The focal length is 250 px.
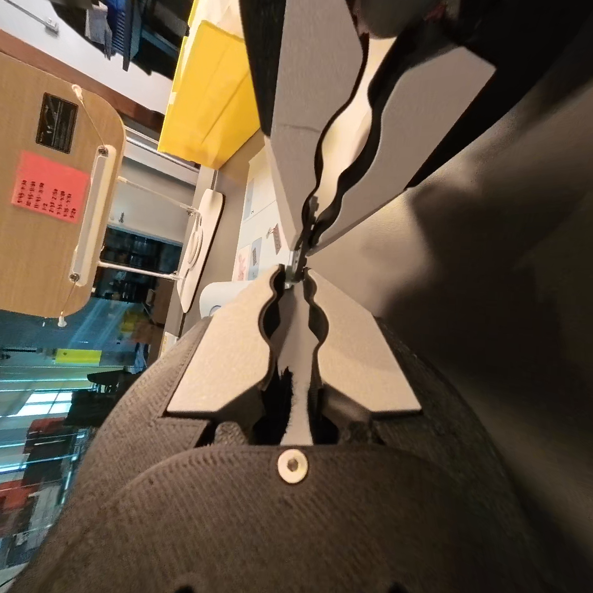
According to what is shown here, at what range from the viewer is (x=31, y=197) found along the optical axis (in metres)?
0.360

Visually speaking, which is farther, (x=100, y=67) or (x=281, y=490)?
(x=100, y=67)

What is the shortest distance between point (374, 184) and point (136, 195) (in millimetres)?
4319

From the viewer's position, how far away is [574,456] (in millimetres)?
75

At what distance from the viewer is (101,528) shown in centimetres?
4.2

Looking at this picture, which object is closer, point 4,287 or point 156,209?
point 4,287

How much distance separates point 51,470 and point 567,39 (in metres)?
4.739

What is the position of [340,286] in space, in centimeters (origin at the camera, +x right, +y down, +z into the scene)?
(2.9, -0.7, 16.7)

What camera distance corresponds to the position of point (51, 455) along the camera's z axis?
3300mm

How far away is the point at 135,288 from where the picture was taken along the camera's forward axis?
4434 mm

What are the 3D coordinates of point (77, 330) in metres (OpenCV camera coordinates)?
(-3.872, 0.609, 4.403)

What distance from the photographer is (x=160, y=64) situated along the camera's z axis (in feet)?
6.519

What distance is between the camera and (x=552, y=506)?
77 mm

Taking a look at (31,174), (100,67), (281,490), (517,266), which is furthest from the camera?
(100,67)

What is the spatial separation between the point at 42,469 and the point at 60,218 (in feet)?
14.360

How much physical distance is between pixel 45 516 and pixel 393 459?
425.0cm

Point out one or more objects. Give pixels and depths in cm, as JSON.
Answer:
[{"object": "wooden board", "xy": [43, 253], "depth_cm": 37.4}, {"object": "black label", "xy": [57, 123], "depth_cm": 35.4}, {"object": "yellow sheet", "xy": [212, 96], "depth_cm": 29.1}, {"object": "pale tabletop", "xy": [230, 213], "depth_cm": 37.8}]

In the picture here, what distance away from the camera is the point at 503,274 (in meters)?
0.098
